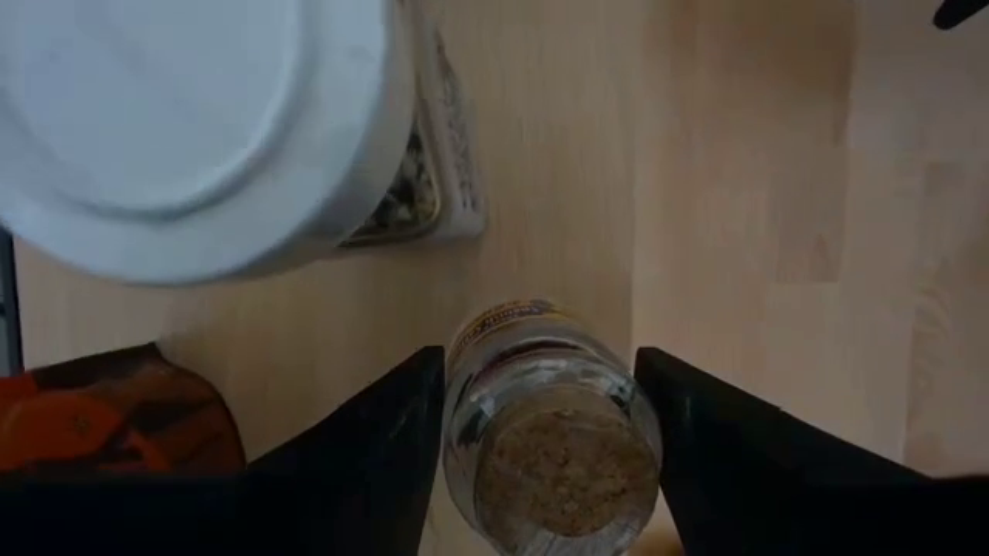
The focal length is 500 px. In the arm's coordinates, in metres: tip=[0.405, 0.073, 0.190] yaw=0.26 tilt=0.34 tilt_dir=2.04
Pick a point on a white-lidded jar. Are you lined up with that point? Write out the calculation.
White-lidded jar: at (263, 71)
Going straight down, the gripper lands at: (544, 369)
Gap right in the picture ≈ -0.023 m
Gap up in the picture ≈ 0.037 m
Picture right, in the arm's axes = (cos(yaw), sin(yaw)) = (cos(0.26), sin(0.26)) = (0.966, 0.257)
Picture up, in the arm's axes = (-sin(yaw), cos(yaw)) = (-0.257, 0.966)
Move = gap right × picture right + gap up × picture up = -0.023 × (0.966, 0.257) + 0.037 × (-0.257, 0.966) = (-0.032, 0.030) m
Target = tip + move = (0.405, 0.073) + (-0.032, 0.030) = (0.373, 0.103) m
Length of the move = √((-0.032)² + 0.030²) = 0.044 m
Lined up (within 0.02 m)? 0.044 ≥ 0.02, so no
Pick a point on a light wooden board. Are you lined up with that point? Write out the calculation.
Light wooden board: at (733, 144)
Going straight down, the gripper lands at: (544, 369)
Gap right in the picture ≈ 0.109 m
Gap up in the picture ≈ 0.093 m
Picture right, in the arm's axes = (cos(yaw), sin(yaw)) = (cos(0.26), sin(0.26)) = (0.966, 0.257)
Picture up, in the arm's axes = (-sin(yaw), cos(yaw)) = (-0.257, 0.966)
Move = gap right × picture right + gap up × picture up = 0.109 × (0.966, 0.257) + 0.093 × (-0.257, 0.966) = (0.081, 0.118) m
Target = tip + move = (0.405, 0.073) + (0.081, 0.118) = (0.486, 0.191) m
Length of the move = √(0.081² + 0.118²) = 0.143 m
Lined up (within 0.02 m)? 0.143 ≥ 0.02, so no
